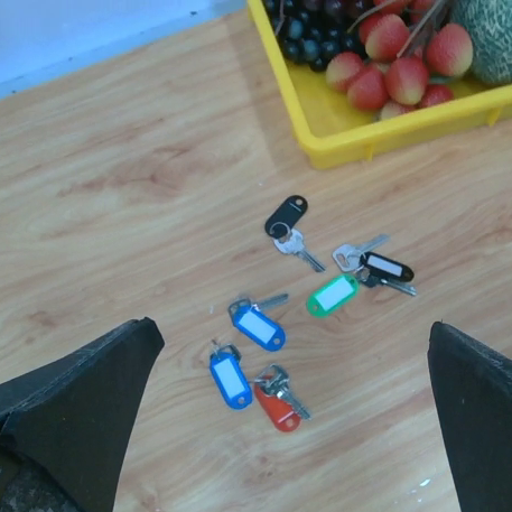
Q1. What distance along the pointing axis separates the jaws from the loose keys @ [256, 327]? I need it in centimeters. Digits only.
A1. 13.9

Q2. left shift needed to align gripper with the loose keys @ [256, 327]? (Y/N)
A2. Y

